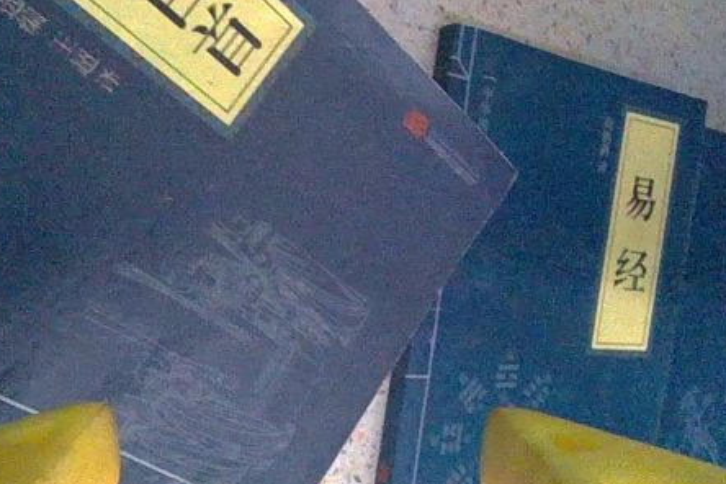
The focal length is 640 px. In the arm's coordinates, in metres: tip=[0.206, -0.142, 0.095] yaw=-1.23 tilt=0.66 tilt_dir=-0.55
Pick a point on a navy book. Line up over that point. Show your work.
Navy book: pixel (553, 321)
Spot straight below the gripper: (152, 332)
Error right in the picture ≈ 0.151 m
Error up in the picture ≈ -0.017 m
Picture right, in the arm's axes = (cos(yaw), sin(yaw)) = (cos(-1.23), sin(-1.23)) = (0.334, -0.942)
Picture up, in the arm's axes = (-sin(yaw), cos(yaw)) = (0.942, 0.334)
Move = error right · picture right + error up · picture up = 0.151 · (0.334, -0.942) + (-0.017) · (0.942, 0.334) = (0.034, -0.148) m
New position = tip + move = (0.206, -0.142) + (0.034, -0.148) = (0.240, -0.290) m
Length of the move = √(0.034² + (-0.148)²) = 0.152 m
Lined up before moving (within 0.02 m)? 0.152 ≥ 0.02, so no
